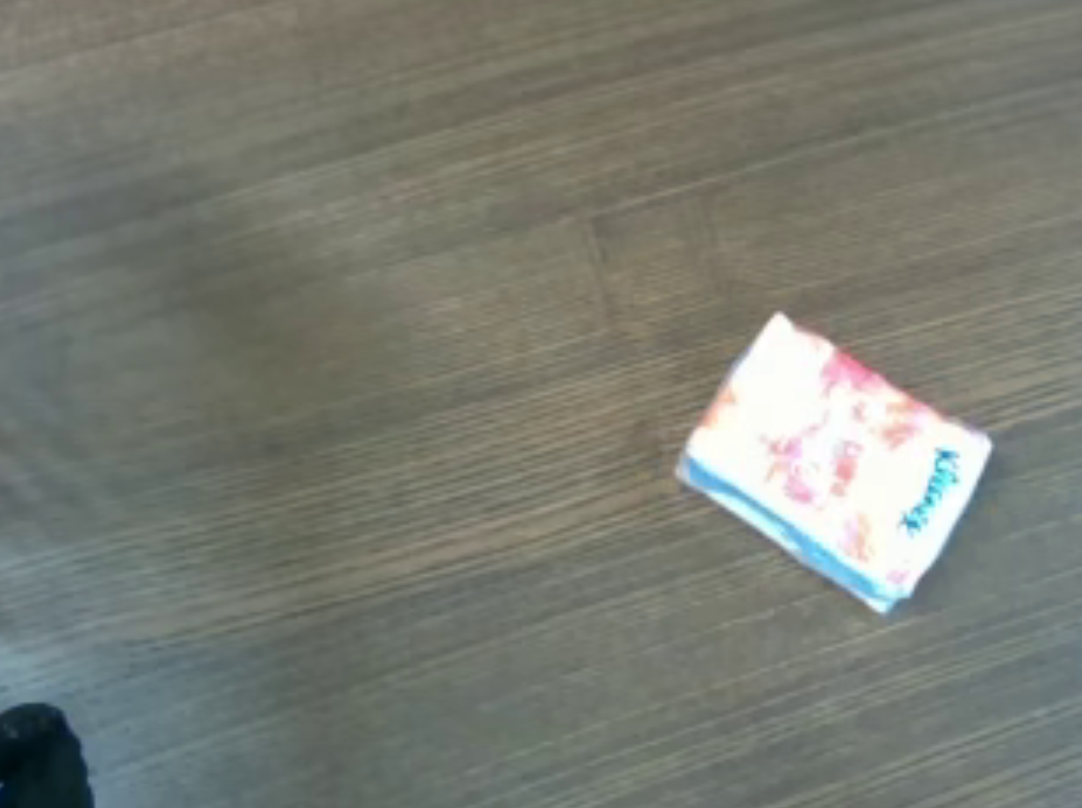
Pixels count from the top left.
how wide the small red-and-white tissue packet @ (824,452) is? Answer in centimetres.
7.4

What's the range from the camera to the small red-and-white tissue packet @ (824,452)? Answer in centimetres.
31.6

